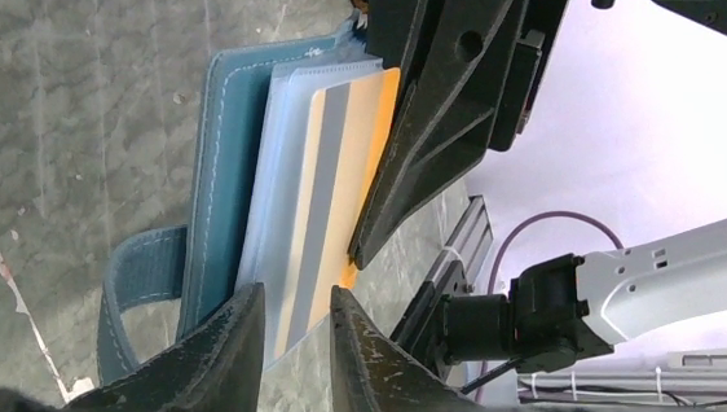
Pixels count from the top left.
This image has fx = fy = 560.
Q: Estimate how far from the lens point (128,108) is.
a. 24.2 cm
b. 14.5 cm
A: a
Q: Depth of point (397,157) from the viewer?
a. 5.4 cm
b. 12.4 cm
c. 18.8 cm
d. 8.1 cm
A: c
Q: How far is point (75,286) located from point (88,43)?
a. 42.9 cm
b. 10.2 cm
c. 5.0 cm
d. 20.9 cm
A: b
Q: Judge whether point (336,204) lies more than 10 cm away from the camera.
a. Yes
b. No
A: a
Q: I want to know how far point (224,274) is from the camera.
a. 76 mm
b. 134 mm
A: b
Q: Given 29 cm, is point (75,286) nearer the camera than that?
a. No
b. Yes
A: b
